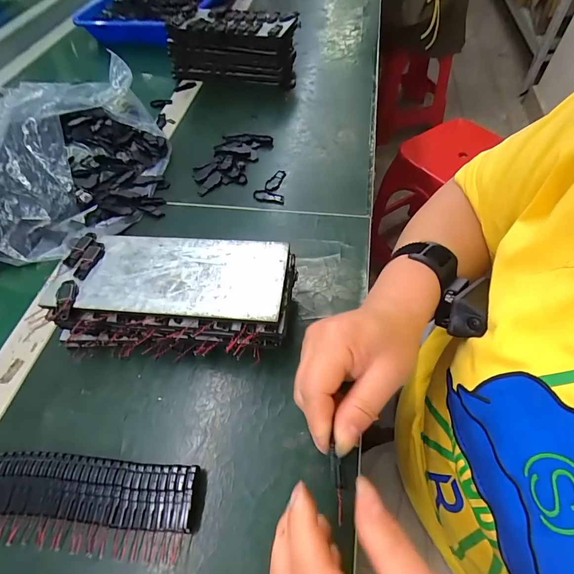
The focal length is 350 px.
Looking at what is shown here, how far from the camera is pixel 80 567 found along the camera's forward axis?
232mm

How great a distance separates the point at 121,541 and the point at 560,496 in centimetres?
26.9

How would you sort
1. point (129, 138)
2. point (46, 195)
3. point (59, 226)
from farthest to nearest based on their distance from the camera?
point (129, 138)
point (59, 226)
point (46, 195)

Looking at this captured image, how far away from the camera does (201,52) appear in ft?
1.943

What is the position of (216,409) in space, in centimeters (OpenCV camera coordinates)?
(-5.8, 10.0, 28.6)

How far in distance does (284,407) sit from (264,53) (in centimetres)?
54.0

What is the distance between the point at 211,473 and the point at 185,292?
13.9 centimetres

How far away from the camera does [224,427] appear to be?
0.278m

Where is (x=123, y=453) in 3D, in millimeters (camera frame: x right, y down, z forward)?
(-126, 129, 271)

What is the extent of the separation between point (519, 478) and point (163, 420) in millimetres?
249

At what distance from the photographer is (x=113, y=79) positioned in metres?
0.509

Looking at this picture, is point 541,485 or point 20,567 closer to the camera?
point 541,485

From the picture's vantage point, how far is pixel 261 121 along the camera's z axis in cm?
54.3

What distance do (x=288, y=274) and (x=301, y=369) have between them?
9.3cm

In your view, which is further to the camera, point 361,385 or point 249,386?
point 249,386

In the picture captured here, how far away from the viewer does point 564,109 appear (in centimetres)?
24.7

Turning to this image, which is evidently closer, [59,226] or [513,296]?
[513,296]

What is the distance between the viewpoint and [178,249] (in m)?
0.312

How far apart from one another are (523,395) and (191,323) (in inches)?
9.12

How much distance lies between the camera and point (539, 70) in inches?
67.50

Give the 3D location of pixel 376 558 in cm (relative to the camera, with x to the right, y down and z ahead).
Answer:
(4.1, 12.6, 16.2)

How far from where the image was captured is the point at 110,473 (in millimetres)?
249

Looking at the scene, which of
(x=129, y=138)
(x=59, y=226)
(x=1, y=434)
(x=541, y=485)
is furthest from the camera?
(x=129, y=138)
